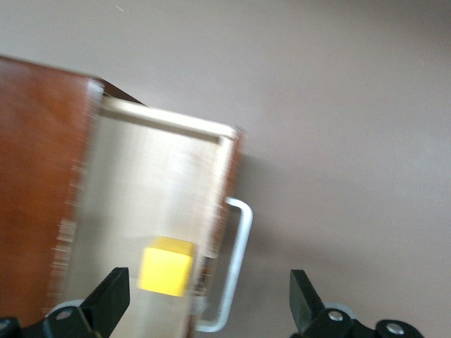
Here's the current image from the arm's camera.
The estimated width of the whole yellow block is 2.2 in.
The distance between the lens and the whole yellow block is 12.0 in.
